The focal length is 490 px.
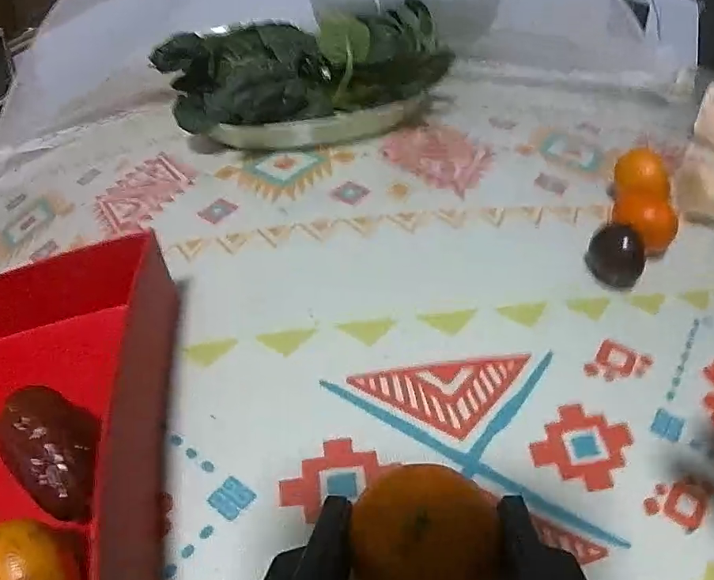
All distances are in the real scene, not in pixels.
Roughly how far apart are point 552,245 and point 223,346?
0.153 metres

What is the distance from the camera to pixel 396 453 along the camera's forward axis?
5.56 inches

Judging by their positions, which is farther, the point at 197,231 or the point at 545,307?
the point at 197,231

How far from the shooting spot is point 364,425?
15.0 centimetres

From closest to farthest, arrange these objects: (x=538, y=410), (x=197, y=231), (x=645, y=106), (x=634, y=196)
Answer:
(x=538, y=410)
(x=634, y=196)
(x=197, y=231)
(x=645, y=106)

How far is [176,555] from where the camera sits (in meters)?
0.120

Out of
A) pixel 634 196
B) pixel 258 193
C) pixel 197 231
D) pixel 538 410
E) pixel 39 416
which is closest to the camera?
pixel 39 416

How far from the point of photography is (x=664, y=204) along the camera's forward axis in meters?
0.198

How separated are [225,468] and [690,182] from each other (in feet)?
0.913

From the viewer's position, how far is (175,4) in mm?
424

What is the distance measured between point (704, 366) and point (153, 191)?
0.304 meters

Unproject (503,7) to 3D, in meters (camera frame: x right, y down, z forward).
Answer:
(0.124, -0.275, 0.390)

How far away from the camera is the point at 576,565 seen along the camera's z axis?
0.078m

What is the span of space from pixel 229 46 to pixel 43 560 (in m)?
0.313

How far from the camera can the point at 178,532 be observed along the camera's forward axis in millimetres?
125

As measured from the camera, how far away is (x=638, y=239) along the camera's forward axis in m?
0.182

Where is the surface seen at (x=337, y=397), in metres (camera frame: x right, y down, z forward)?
(-0.007, 0.035, 0.159)

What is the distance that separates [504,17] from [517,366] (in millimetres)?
366

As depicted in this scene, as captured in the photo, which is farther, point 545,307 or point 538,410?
point 545,307

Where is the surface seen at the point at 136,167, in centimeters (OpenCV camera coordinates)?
(-15.4, -9.0, 30.9)

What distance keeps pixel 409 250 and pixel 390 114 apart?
0.128m

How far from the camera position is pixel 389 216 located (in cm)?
23.6

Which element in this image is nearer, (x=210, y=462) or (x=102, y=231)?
(x=210, y=462)
